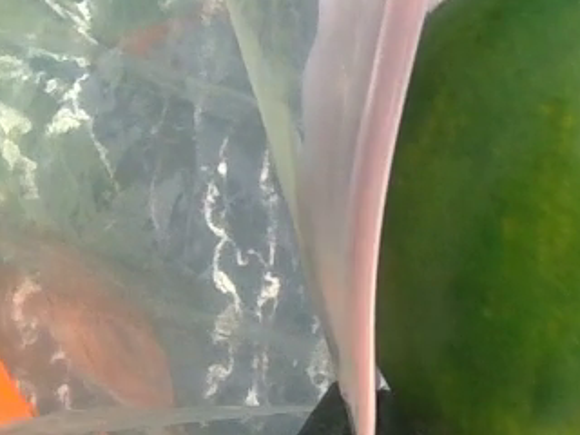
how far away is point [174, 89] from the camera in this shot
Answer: 45.8 cm.
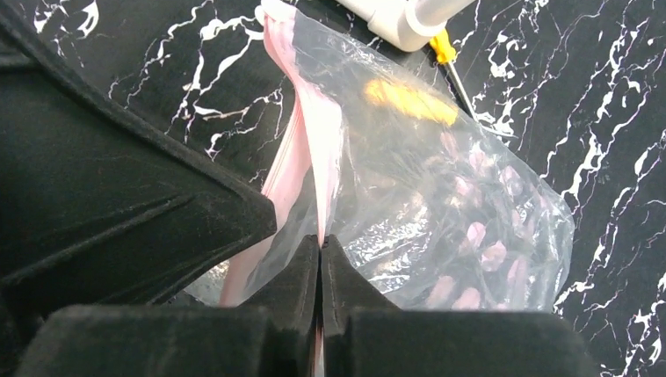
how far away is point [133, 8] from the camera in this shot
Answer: 28.8 cm.
